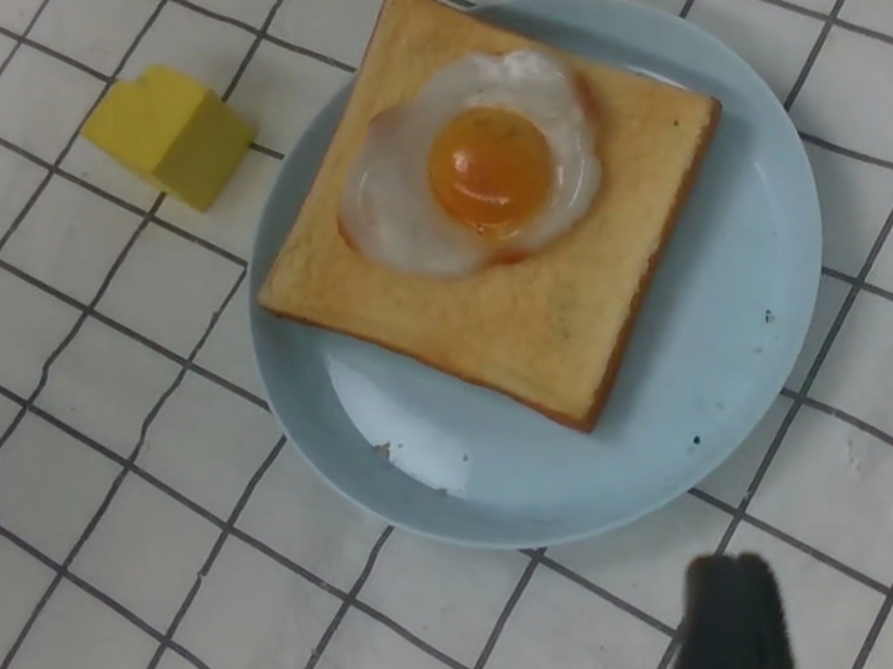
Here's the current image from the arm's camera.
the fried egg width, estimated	8.6 cm
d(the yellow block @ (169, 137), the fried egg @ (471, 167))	11.5 cm
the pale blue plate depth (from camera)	40.6 cm
